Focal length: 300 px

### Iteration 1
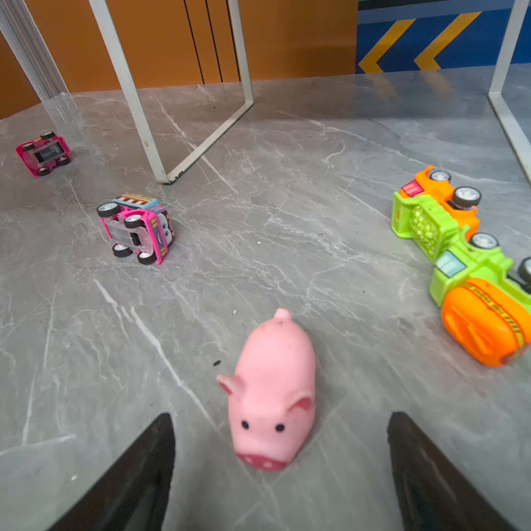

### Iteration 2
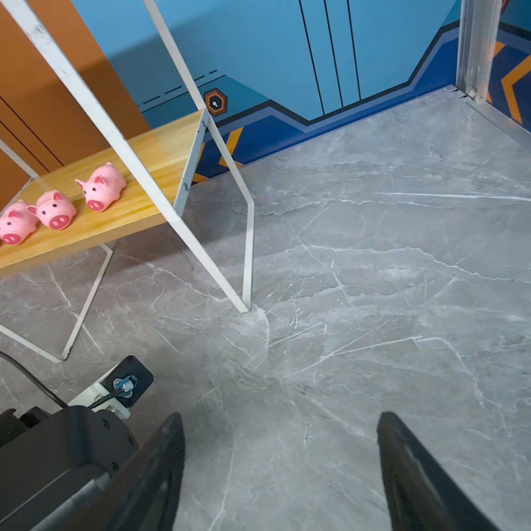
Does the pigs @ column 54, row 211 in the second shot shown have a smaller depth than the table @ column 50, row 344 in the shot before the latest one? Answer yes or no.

no

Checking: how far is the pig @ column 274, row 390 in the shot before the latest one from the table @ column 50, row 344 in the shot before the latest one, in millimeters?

128

